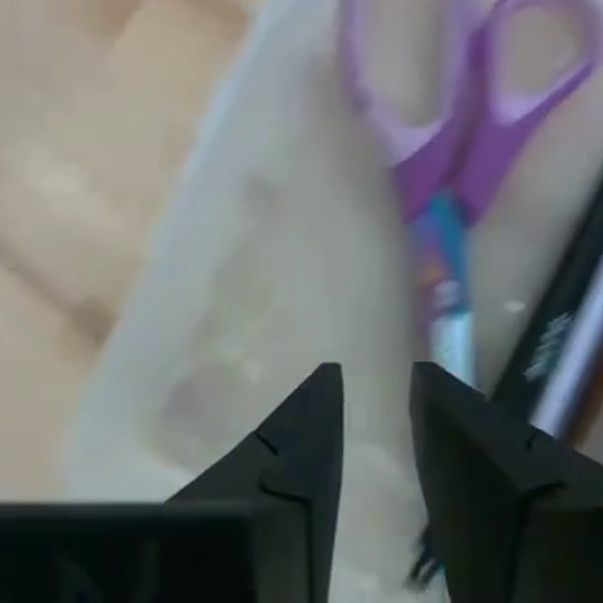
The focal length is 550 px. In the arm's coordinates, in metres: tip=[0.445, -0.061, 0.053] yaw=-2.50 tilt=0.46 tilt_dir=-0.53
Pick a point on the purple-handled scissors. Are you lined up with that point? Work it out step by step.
Purple-handled scissors: pixel (448, 136)
Spot straight below the gripper: (404, 373)
Error right in the image ≈ 0.014 m
Error up in the image ≈ 0.068 m
Image right, in the arm's axes = (cos(yaw), sin(yaw)) = (cos(-2.50), sin(-2.50)) = (-0.801, -0.598)
Image up, in the arm's axes = (-sin(yaw), cos(yaw)) = (0.598, -0.801)
Move = error right × image right + error up × image up = 0.014 × (-0.801, -0.598) + 0.068 × (0.598, -0.801) = (0.029, -0.063) m
Goal = tip + move = (0.445, -0.061) + (0.029, -0.063) = (0.474, -0.124) m
Distance to move = √(0.029² + (-0.063)²) = 0.069 m
Lined up (within 0.02 m)? 0.069 ≥ 0.02, so no
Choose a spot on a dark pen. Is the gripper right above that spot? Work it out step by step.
Dark pen: pixel (572, 280)
Spot straight below the gripper: (404, 373)
Error right in the image ≈ 0.048 m
Error up in the image ≈ 0.027 m
Image right, in the arm's axes = (cos(yaw), sin(yaw)) = (cos(-2.50), sin(-2.50)) = (-0.801, -0.598)
Image up, in the arm's axes = (-sin(yaw), cos(yaw)) = (0.598, -0.801)
Move = error right × image right + error up × image up = 0.048 × (-0.801, -0.598) + 0.027 × (0.598, -0.801) = (-0.022, -0.050) m
Goal = tip + move = (0.445, -0.061) + (-0.022, -0.050) = (0.423, -0.111) m
Distance to move = √((-0.022)² + (-0.050)²) = 0.055 m
Lined up (within 0.02 m)? 0.055 ≥ 0.02, so no
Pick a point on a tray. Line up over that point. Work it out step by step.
Tray: pixel (221, 335)
Spot straight below the gripper: (404, 373)
Error right in the image ≈ -0.059 m
Error up in the image ≈ 0.011 m
Image right, in the arm's axes = (cos(yaw), sin(yaw)) = (cos(-2.50), sin(-2.50)) = (-0.801, -0.598)
Image up, in the arm's axes = (-sin(yaw), cos(yaw)) = (0.598, -0.801)
Move = error right × image right + error up × image up = -0.059 × (-0.801, -0.598) + 0.011 × (0.598, -0.801) = (0.054, 0.026) m
Goal = tip + move = (0.445, -0.061) + (0.054, 0.026) = (0.499, -0.035) m
Distance to move = √(0.054² + 0.026²) = 0.060 m
Lined up before the move (within 0.02 m)? 0.060 ≥ 0.02, so no
